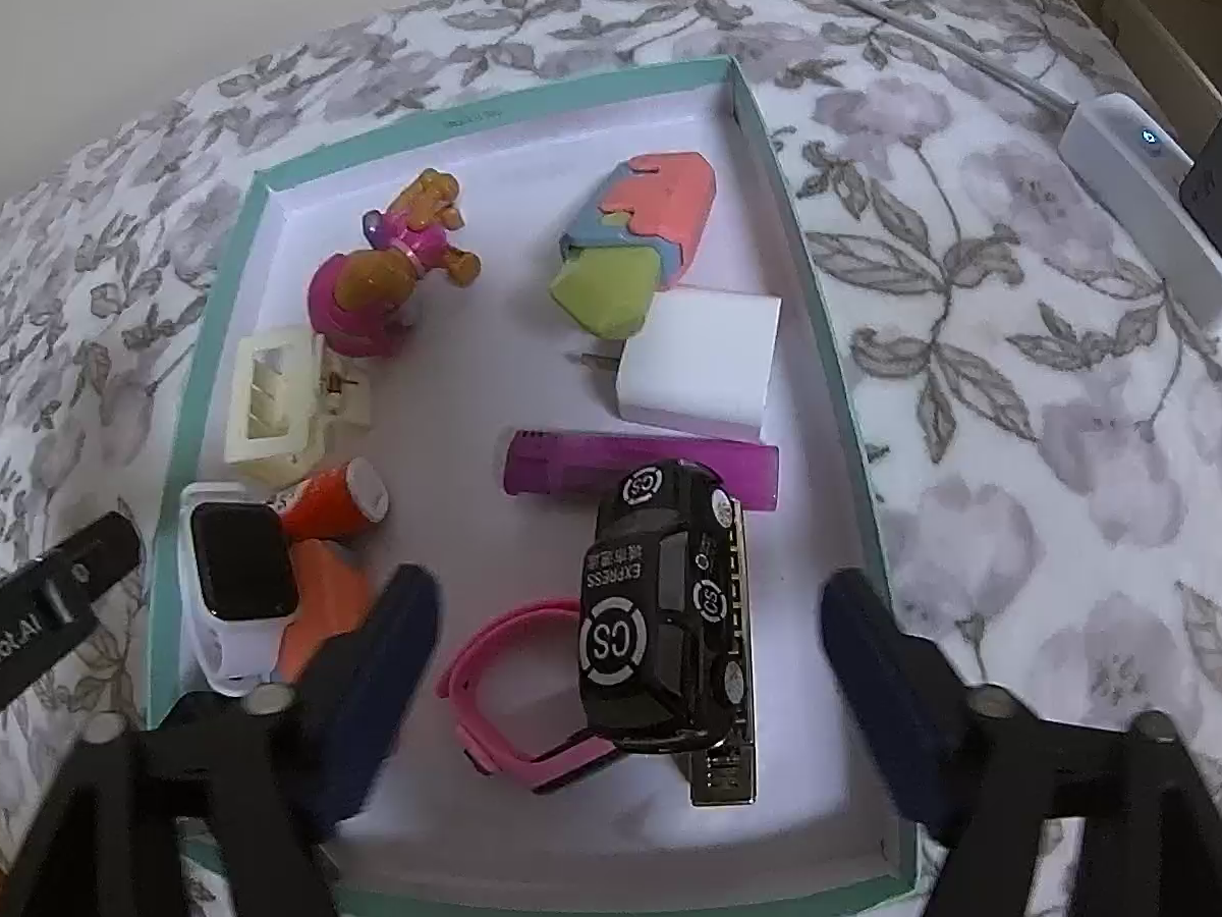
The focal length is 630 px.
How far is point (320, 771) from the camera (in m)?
0.06
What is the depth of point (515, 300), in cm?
22.4
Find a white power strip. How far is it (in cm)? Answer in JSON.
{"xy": [1141, 176], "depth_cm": 18.0}
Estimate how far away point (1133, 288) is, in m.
0.19
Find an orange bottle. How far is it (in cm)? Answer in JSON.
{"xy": [336, 496], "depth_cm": 17.3}
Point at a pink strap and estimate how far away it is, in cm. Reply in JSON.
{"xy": [501, 665], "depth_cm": 16.9}
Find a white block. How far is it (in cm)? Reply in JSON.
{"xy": [700, 359], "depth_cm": 17.1}
